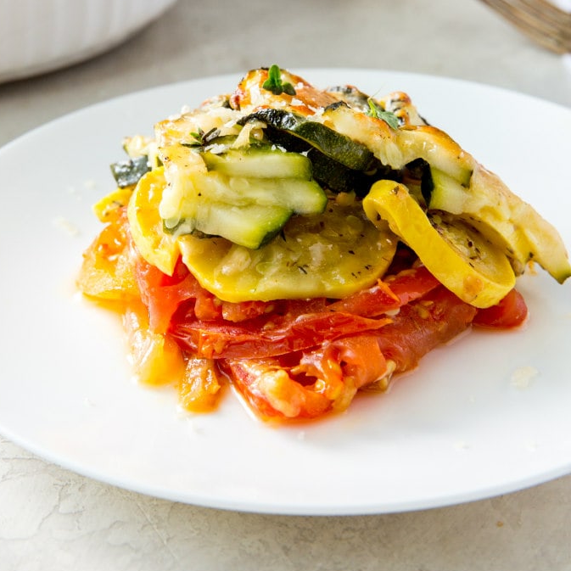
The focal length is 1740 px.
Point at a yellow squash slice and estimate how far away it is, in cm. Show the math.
Location: (296, 259)
Edges: (191, 271), (396, 244)
Apparent span = √((396 − 191)² + (271 − 244)²) = 207 px
Real span ≈ 4.9 cm
Depth = focal length × real span ÷ apparent span = 1740 × 4.9 ÷ 207 = 41.2 cm
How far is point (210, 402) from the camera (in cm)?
39.9
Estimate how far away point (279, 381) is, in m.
0.394
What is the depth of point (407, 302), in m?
0.409
